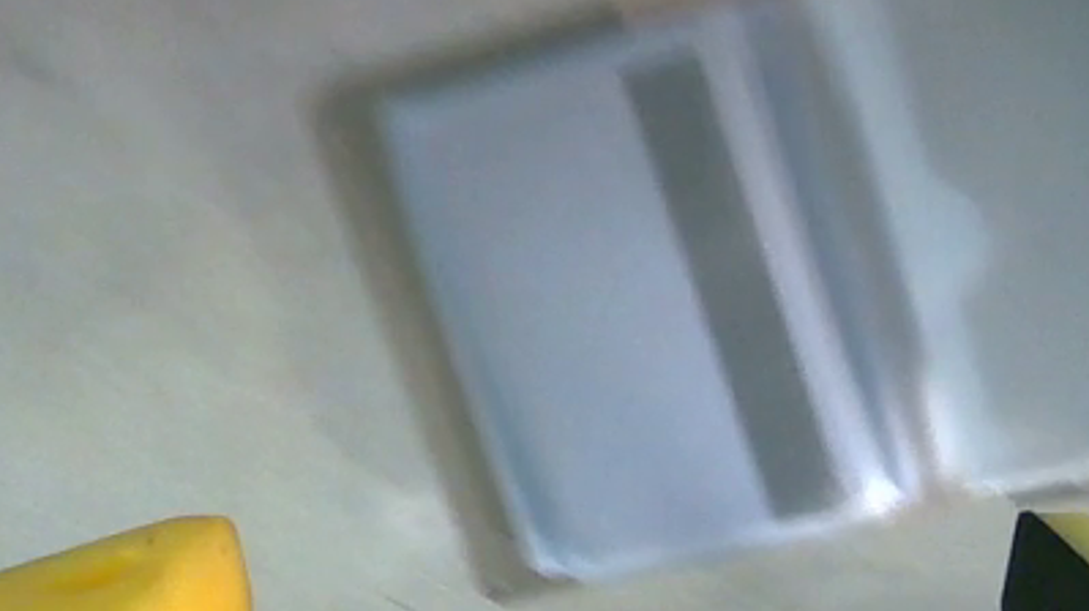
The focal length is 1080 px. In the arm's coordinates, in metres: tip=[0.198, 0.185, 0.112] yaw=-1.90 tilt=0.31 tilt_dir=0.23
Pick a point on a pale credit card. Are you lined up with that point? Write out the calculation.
Pale credit card: pixel (569, 331)
Where the gripper would land: (719, 251)
Gap right in the picture ≈ -0.027 m
Gap up in the picture ≈ -0.016 m
Picture right, in the arm's axes = (cos(yaw), sin(yaw)) = (cos(-1.90), sin(-1.90)) = (-0.323, -0.946)
Picture up, in the arm's axes = (-sin(yaw), cos(yaw)) = (0.946, -0.323)
Move = gap right × picture right + gap up × picture up = -0.027 × (-0.323, -0.946) + (-0.016) × (0.946, -0.323) = (-0.006, 0.031) m
New position = tip + move = (0.198, 0.185) + (-0.006, 0.031) = (0.192, 0.216) m
Distance to move = √((-0.006)² + 0.031²) = 0.032 m
Lined up (within 0.02 m)? 0.032 ≥ 0.02, so no
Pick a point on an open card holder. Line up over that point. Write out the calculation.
Open card holder: pixel (841, 205)
Where the gripper would land: (719, 251)
Gap right in the picture ≈ 0.021 m
Gap up in the picture ≈ 0.008 m
Picture right, in the arm's axes = (cos(yaw), sin(yaw)) = (cos(-1.90), sin(-1.90)) = (-0.323, -0.946)
Picture up, in the arm's axes = (-sin(yaw), cos(yaw)) = (0.946, -0.323)
Move = gap right × picture right + gap up × picture up = 0.021 × (-0.323, -0.946) + 0.008 × (0.946, -0.323) = (0.001, -0.022) m
New position = tip + move = (0.198, 0.185) + (0.001, -0.022) = (0.199, 0.163) m
Distance to move = √(0.001² + (-0.022)²) = 0.022 m
Lined up already (within 0.02 m)? 0.022 ≥ 0.02, so no
